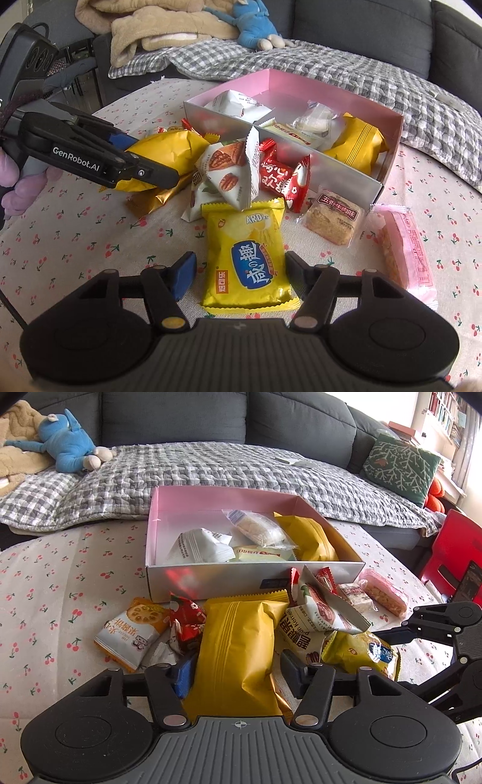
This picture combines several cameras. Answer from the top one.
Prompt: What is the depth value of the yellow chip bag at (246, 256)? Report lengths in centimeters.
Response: 12.5 cm

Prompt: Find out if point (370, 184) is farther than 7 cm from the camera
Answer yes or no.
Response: yes

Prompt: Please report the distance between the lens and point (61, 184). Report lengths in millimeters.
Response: 240 mm

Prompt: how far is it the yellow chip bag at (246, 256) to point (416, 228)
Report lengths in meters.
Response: 0.146 m

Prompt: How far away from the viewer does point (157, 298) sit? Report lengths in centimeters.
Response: 6.7 cm

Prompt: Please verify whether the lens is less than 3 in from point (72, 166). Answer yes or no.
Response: no

